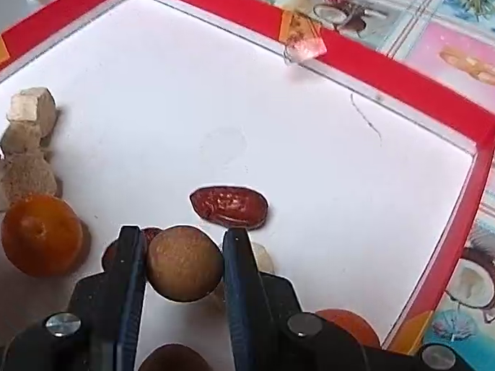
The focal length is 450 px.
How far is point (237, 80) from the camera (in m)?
0.246
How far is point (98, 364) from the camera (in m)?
0.071
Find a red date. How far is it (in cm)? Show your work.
Position in the image: (218, 204)
Edges: (190, 199), (268, 211)
Size in pixels = sqrt((268 - 190)**2 + (211 - 199)**2) = 79 px
Actual size ~ 3.2 cm
Distance = focal length * actual size / size in pixels = 450 * 3.2 / 79 = 18.2 cm
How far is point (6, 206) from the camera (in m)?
0.179
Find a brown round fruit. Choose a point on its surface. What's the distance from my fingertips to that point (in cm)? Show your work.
Where the fingertips would meet: pixel (186, 247), depth ~ 12.9 cm
Brown round fruit: pixel (186, 266), depth ~ 10.9 cm
Ahead = object depth - fingertip depth = 10.9 - 12.9 = -2.0 cm
Right of the fingertips ~ 0.0 cm
Down from the fingertips ~ 0.0 cm
Distance = sqrt(ahead**2 + right**2 + down**2) = sqrt((-2.0)**2 + 0.0**2 + 0.0**2) = 2.0 cm
